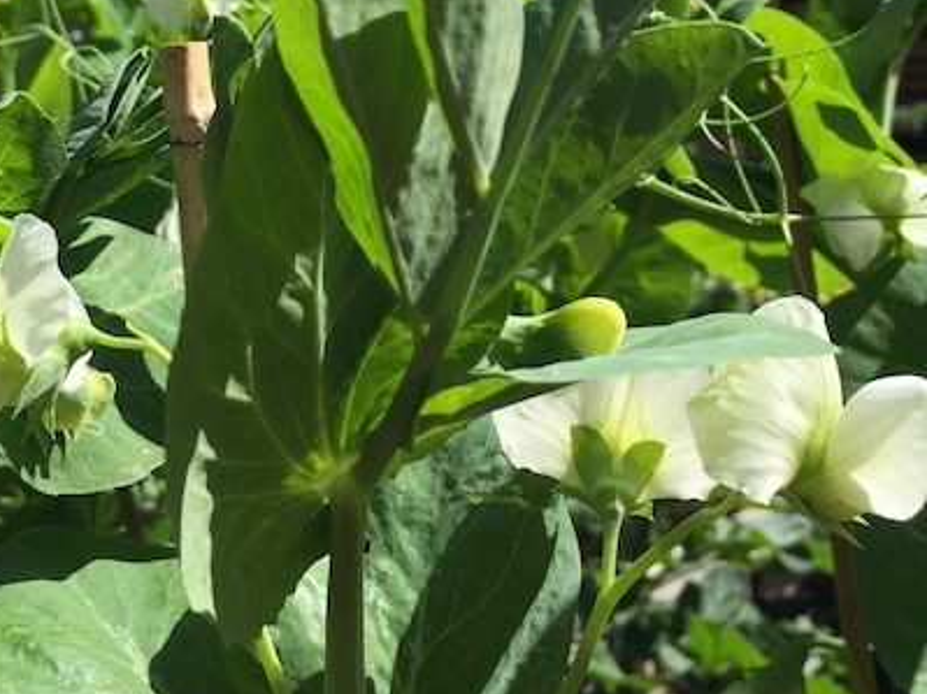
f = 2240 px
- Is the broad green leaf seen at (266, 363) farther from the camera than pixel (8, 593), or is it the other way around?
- pixel (8, 593)
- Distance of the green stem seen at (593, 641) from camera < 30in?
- yes
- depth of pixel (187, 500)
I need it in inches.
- about 13.4in
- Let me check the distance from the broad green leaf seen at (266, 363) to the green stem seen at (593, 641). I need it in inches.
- about 3.3in
